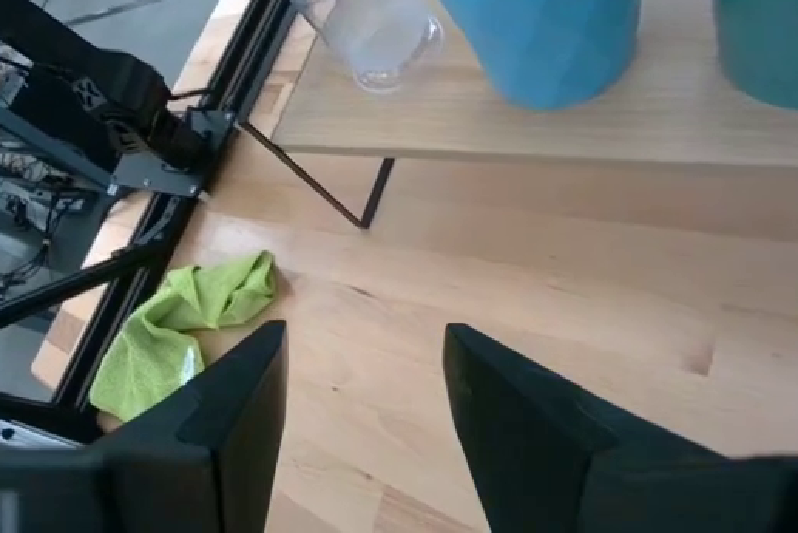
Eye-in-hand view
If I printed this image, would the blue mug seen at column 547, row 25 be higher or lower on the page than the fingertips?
Higher.
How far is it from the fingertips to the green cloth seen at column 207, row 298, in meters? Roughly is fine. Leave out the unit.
0.43
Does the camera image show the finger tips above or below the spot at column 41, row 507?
Above.
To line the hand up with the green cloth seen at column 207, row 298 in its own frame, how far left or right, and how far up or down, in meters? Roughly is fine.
0.13 to the left, 0.17 down
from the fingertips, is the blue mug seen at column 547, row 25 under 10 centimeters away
No.
